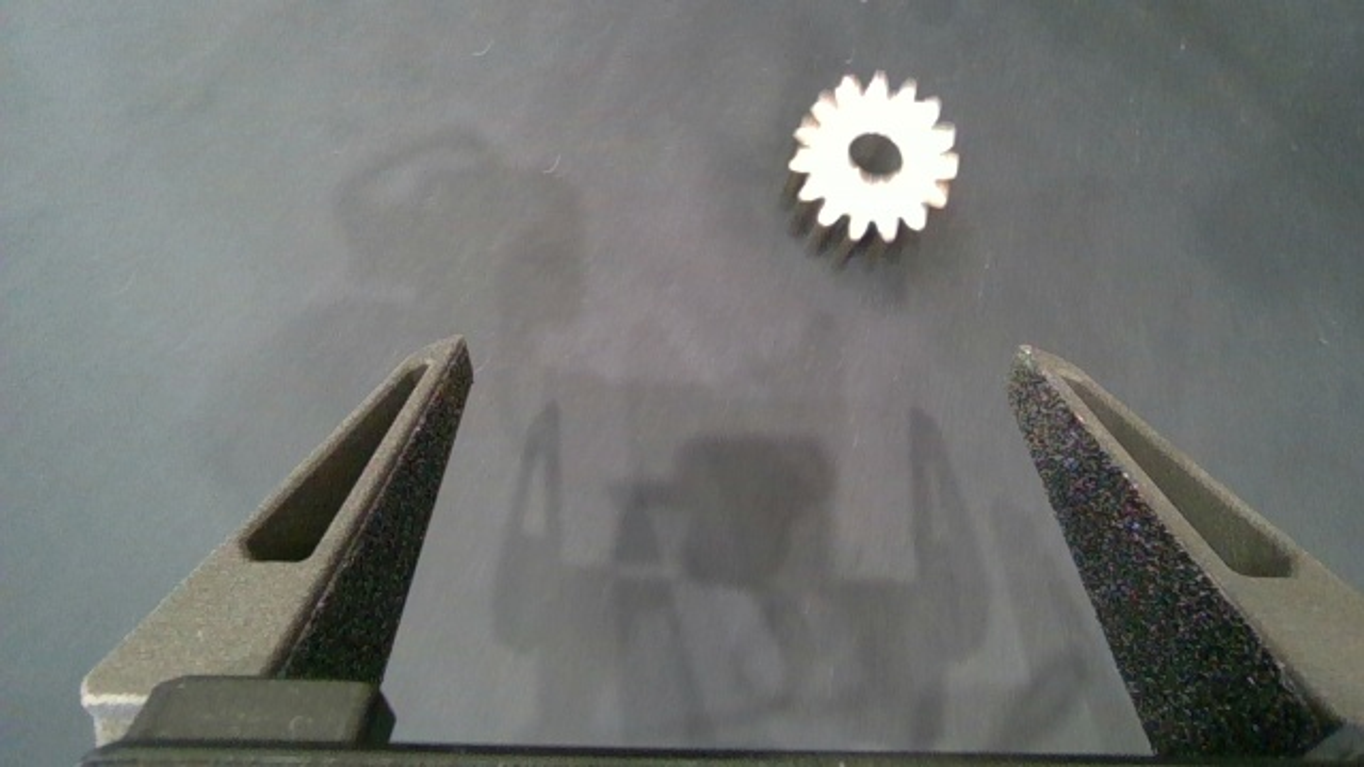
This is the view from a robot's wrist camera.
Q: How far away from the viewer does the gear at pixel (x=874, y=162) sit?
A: About 0.184 m from the camera.
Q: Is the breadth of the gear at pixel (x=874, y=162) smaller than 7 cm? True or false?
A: true
